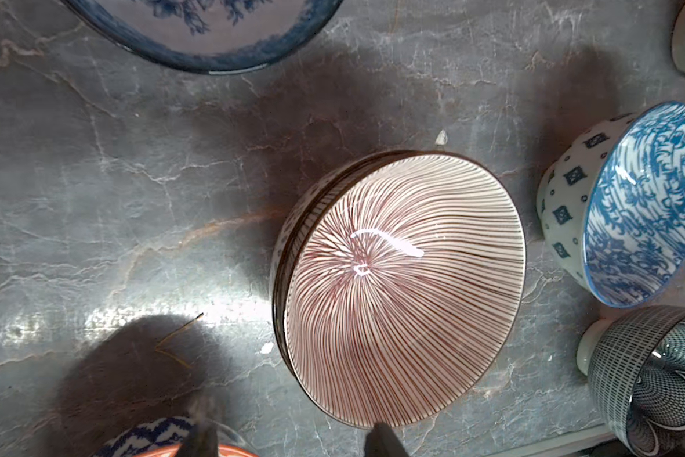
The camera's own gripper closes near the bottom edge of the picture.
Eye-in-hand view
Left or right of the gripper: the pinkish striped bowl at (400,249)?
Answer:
right
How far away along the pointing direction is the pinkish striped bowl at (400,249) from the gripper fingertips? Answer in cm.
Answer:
11.7 cm
